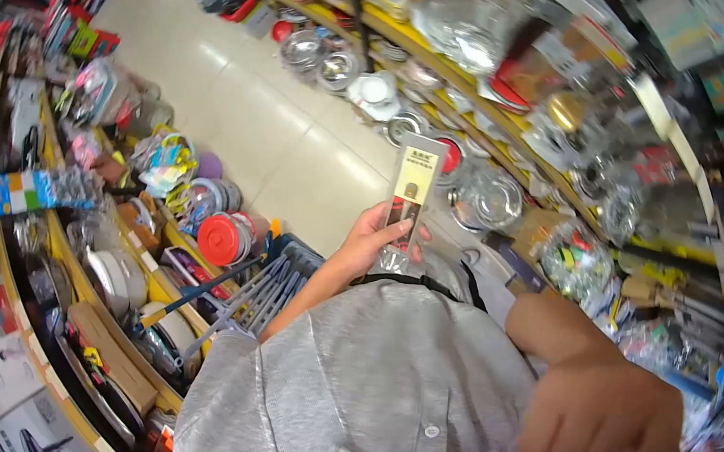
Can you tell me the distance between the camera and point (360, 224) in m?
0.40

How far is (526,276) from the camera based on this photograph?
1163mm

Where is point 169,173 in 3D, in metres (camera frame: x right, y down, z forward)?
(-0.903, -0.242, 1.125)

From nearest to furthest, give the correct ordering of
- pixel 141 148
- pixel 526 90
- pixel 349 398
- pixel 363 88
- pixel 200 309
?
pixel 349 398, pixel 526 90, pixel 200 309, pixel 363 88, pixel 141 148

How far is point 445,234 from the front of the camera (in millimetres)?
1502

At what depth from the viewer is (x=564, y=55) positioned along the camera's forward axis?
0.40 metres

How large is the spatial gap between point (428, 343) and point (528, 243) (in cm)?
88.7

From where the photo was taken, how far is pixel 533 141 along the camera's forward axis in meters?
0.72

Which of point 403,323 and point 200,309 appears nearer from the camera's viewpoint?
point 403,323

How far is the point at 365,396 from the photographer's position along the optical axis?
0.722 ft

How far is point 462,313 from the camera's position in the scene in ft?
1.24

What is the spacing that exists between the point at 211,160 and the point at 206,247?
0.54 metres

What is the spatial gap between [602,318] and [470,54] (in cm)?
101.3

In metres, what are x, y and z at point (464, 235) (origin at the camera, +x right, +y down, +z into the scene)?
(0.528, 0.047, 1.442)

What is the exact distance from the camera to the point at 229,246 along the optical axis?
3.748ft

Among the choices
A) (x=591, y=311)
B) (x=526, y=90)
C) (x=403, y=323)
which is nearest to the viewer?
(x=403, y=323)

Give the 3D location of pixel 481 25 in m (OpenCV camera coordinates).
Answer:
(0.261, -0.459, 0.502)

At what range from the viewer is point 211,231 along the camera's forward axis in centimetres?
117.6

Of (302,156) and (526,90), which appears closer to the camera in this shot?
(526,90)

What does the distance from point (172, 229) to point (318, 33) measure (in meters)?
1.18

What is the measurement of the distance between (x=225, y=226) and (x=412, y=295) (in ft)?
3.38

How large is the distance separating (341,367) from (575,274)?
0.92m
